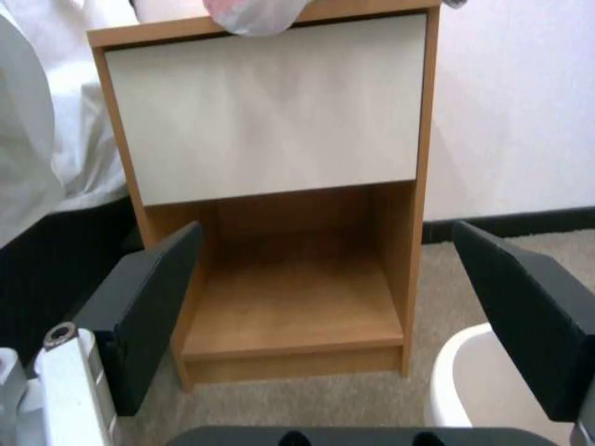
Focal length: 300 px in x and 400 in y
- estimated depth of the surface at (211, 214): 0.692 m
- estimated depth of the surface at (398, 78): 0.348 m
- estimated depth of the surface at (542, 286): 0.076 m
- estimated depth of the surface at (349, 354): 0.523 m
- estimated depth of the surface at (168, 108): 0.361 m
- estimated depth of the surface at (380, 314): 0.534 m
